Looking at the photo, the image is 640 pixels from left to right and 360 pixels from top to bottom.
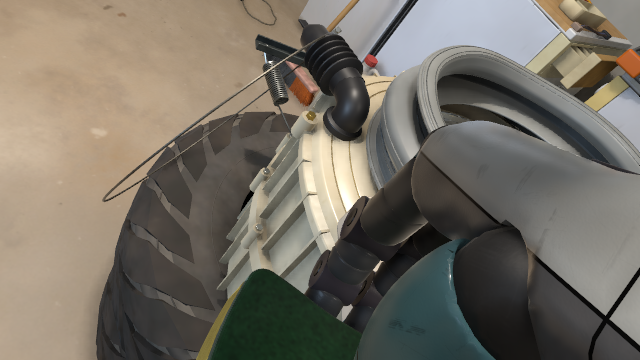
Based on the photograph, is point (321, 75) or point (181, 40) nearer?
point (321, 75)

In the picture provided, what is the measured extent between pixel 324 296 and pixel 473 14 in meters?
1.596

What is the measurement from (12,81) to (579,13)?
1647 mm

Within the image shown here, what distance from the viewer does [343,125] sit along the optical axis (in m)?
0.563

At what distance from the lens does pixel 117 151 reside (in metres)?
1.335

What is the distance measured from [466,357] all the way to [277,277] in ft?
0.417

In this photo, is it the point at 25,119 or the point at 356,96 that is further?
the point at 25,119

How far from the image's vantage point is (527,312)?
8.5 cm

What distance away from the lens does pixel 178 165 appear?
85.3cm

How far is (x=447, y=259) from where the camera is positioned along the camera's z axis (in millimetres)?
99

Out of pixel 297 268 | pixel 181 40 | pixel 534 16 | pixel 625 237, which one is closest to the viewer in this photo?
pixel 625 237

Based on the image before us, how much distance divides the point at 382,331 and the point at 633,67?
1.431 metres

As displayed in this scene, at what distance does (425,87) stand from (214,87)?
51.79 inches

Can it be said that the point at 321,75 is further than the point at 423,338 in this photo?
Yes

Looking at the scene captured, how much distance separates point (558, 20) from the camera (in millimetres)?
1407

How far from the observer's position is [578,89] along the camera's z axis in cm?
191.5

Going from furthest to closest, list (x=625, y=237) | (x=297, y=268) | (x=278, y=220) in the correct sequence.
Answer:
(x=278, y=220)
(x=297, y=268)
(x=625, y=237)

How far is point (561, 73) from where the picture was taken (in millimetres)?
1455

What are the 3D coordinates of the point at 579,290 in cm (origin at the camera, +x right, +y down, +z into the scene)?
(4.1, 1.8, 7.5)

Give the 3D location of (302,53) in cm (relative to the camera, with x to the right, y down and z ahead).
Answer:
(-3.1, -22.4, 84.1)

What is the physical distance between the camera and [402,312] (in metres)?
0.101

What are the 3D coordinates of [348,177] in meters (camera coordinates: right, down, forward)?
(0.032, -0.003, 0.535)

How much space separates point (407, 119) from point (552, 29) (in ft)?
3.788
